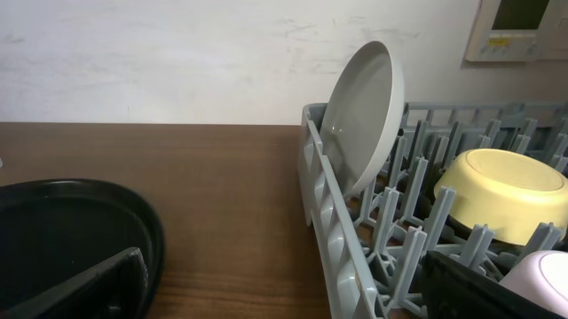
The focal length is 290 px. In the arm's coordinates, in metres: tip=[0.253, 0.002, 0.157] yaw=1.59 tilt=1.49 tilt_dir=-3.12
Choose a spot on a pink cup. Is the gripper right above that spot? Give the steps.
Pink cup: at (541, 275)
Going straight down, the gripper lands: below the picture
Gap right in the picture: about 0.145 m
Gap up in the picture: about 0.044 m
Picture right, in the arm's axes = (cos(yaw), sin(yaw)) = (cos(1.59), sin(1.59)) = (-0.019, 1.000)
Picture up, in the arm's axes = (-sin(yaw), cos(yaw)) = (-1.000, -0.019)
Move = gap right * picture right + gap up * picture up = 0.145 * (-0.019, 1.000) + 0.044 * (-1.000, -0.019) = (-0.047, 0.144) m
Target = tip + move = (0.253, 0.002) + (-0.047, 0.144) = (0.206, 0.146) m
Length of the move = sqrt((-0.047)^2 + 0.144^2) = 0.151 m
Lined up (within 0.02 m)? 0.151 >= 0.02, so no
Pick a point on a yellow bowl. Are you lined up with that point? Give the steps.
Yellow bowl: at (506, 190)
Going straight down, the gripper lands: below the picture
Gap right in the picture: about 0.200 m
Gap up in the picture: about 0.146 m
Picture right, in the arm's axes = (cos(yaw), sin(yaw)) = (cos(1.59), sin(1.59)) = (-0.019, 1.000)
Picture up, in the arm's axes = (-sin(yaw), cos(yaw)) = (-1.000, -0.019)
Move = gap right * picture right + gap up * picture up = 0.200 * (-0.019, 1.000) + 0.146 * (-1.000, -0.019) = (-0.150, 0.197) m
Target = tip + move = (0.253, 0.002) + (-0.150, 0.197) = (0.103, 0.199) m
Length of the move = sqrt((-0.150)^2 + 0.197^2) = 0.248 m
Lined up (within 0.02 m)? 0.248 >= 0.02, so no
